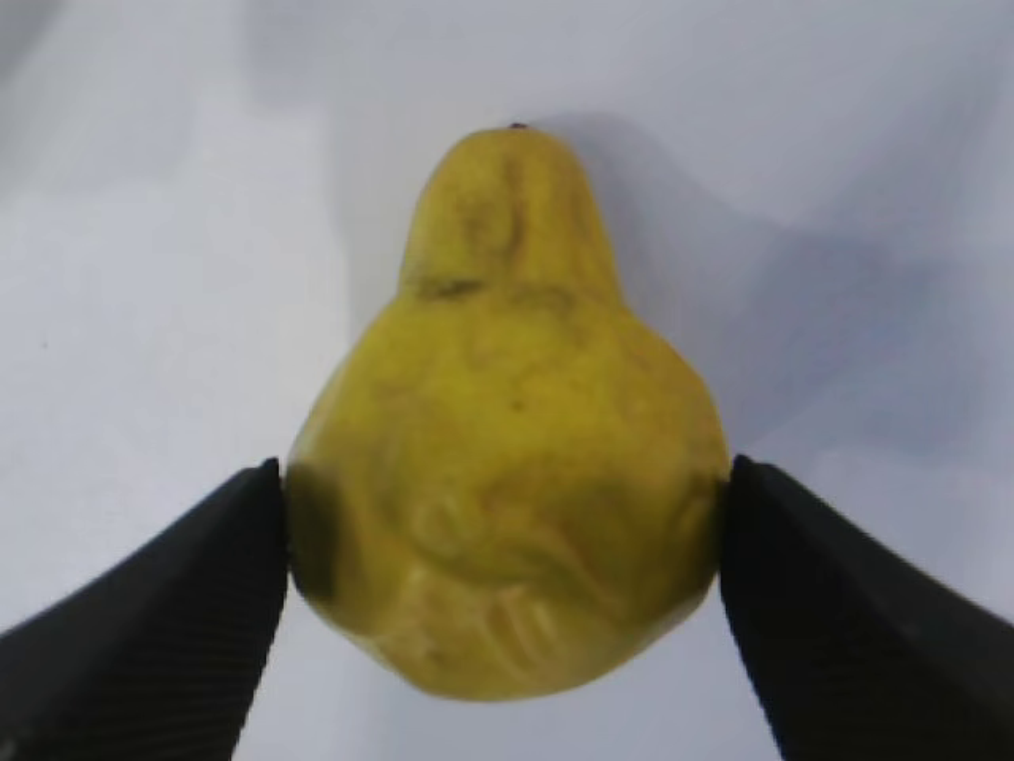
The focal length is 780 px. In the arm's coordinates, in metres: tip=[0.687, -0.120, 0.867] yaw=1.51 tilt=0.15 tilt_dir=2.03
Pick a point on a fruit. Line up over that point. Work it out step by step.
Fruit: pixel (507, 462)
Where the gripper would land: (503, 514)
Error right in the image ~ -0.002 m
Error up in the image ~ 0.018 m
Image right, in the arm's axes = (cos(yaw), sin(yaw)) = (cos(1.51), sin(1.51)) = (0.061, 0.998)
Image up, in the arm's axes = (-sin(yaw), cos(yaw)) = (-0.998, 0.061)
Move = error right * image right + error up * image up = -0.002 * (0.061, 0.998) + 0.018 * (-0.998, 0.061) = (-0.018, -0.001) m
Goal = tip + move = (0.687, -0.120) + (-0.018, -0.001) = (0.669, -0.121) m
Length of the move = sqrt((-0.018)**2 + (-0.001)**2) = 0.018 m
Lined up before the move (within 0.02 m)? 0.018 < 0.02, so yes
